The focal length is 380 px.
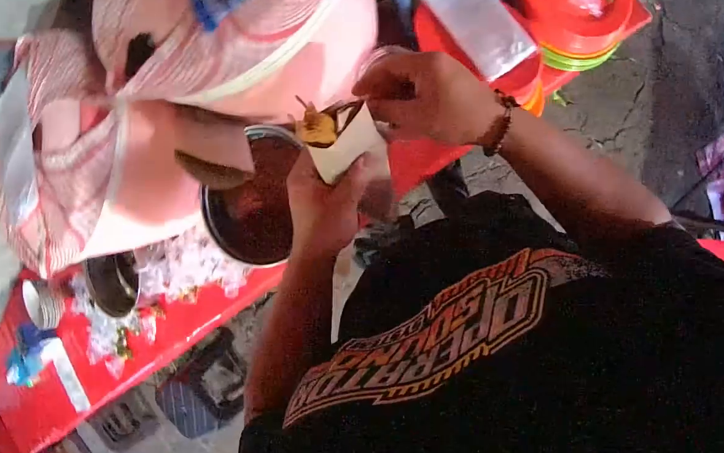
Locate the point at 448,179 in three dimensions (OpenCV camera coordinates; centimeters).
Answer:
(32.3, -17.5, 137.9)

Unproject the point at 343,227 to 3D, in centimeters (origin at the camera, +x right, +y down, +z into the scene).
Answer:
(-1.9, 0.1, 37.5)

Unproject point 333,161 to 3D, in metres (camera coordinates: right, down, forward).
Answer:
(-0.027, -0.060, 0.352)

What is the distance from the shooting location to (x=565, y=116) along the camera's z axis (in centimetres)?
122.9

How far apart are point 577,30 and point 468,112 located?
442mm

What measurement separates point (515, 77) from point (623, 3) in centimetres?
34.2

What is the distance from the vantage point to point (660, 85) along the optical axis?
1.16 m

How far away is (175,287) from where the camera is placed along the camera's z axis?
29.35 inches

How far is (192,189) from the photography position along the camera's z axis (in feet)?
1.98

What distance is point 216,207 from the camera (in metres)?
0.67

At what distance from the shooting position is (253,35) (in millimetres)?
295

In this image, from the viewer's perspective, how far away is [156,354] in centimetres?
88.4

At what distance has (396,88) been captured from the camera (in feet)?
1.09

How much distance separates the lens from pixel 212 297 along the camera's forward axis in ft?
2.94

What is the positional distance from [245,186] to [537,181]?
51.4cm
